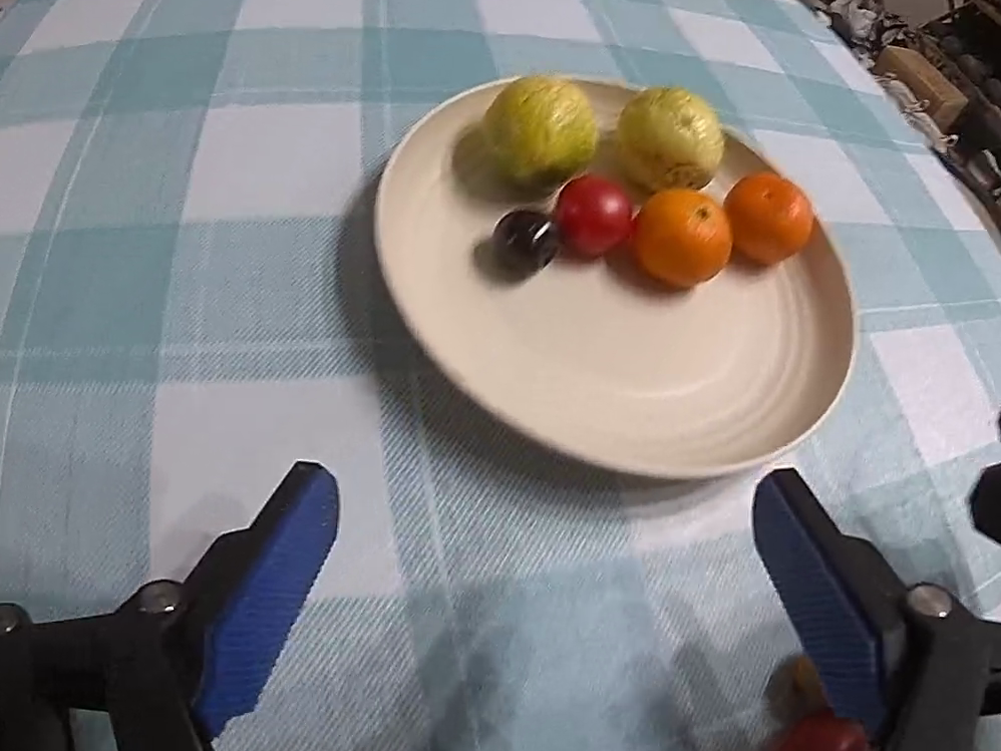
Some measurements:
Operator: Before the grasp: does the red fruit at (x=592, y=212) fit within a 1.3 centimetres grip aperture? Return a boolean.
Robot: false
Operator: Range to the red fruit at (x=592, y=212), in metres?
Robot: 0.23 metres from the camera.
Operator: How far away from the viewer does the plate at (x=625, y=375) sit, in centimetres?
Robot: 22 centimetres or so.
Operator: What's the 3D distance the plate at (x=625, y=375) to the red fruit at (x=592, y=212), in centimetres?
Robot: 6 centimetres
